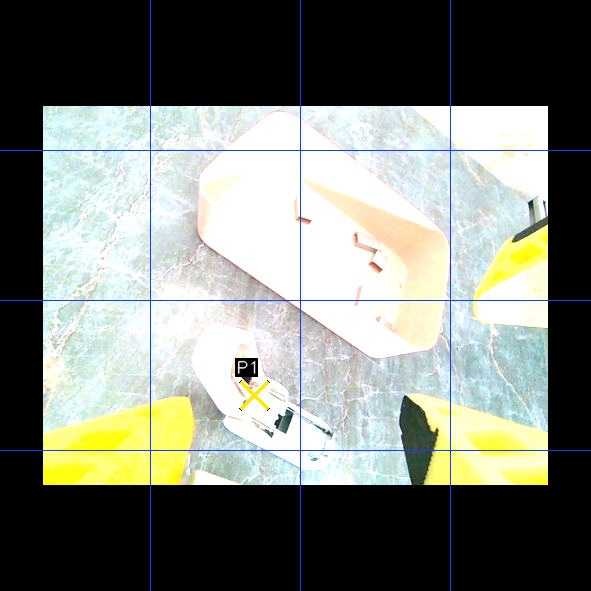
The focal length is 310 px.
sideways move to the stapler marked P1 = Left by 21 millimeters
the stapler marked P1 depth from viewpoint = 158 millimeters
